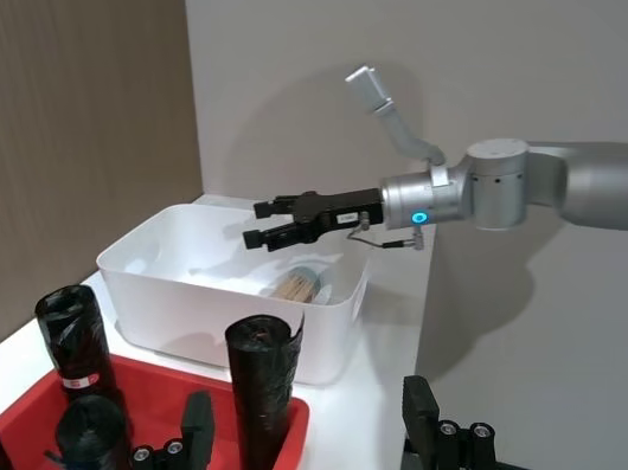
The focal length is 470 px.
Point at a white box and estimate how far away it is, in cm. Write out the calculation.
Location: (174, 294)
Edges: (97, 259), (357, 312)
Apparent span = √((357 - 97)² + (312 - 259)²) = 265 px
Physical span ≈ 29.9 cm
Depth = focal length · physical span / apparent span = 470 · 29.9 / 265 = 53.0 cm
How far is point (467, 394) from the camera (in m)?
1.042
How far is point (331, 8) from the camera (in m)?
0.774
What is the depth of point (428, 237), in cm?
83.6
